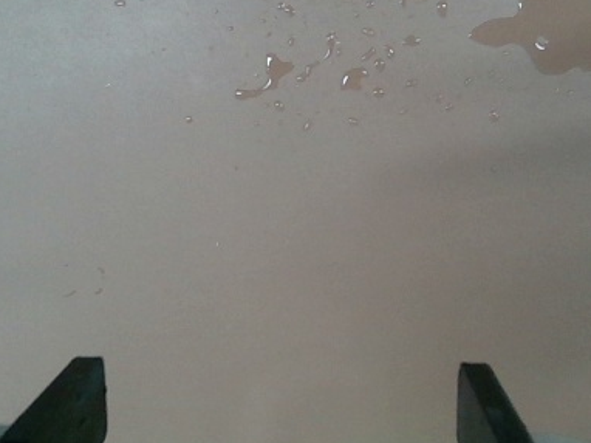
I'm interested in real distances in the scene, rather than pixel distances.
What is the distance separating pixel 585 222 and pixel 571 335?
0.130 metres

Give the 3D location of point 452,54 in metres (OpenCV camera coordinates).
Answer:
(0.154, -0.163, 0.571)

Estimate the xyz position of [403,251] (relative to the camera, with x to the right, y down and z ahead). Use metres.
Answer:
(0.114, 0.031, 0.635)

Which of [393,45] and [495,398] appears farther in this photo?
[393,45]

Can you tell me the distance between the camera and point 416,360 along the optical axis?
2.208 feet

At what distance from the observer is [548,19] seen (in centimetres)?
55.7

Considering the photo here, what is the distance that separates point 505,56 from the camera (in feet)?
1.869

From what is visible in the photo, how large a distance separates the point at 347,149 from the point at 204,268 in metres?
0.198

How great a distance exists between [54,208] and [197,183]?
0.499ft

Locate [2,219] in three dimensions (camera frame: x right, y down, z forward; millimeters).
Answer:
(-307, -3, 640)

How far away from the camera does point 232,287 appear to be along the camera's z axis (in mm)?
654

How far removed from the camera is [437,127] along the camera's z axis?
0.594 m

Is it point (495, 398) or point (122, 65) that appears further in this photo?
point (122, 65)

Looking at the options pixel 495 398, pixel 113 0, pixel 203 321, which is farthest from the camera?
pixel 203 321

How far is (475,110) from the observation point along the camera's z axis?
0.587 m

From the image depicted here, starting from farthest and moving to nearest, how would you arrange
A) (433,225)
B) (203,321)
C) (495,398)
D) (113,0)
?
(203,321), (433,225), (113,0), (495,398)

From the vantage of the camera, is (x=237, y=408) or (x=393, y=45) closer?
(x=393, y=45)

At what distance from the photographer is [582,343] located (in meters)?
0.660

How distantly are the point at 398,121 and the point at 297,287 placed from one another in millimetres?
206

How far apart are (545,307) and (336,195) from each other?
0.260 meters

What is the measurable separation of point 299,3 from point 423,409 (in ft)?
1.516

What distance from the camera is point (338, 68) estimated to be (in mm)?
580

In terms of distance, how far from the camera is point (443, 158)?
603 millimetres
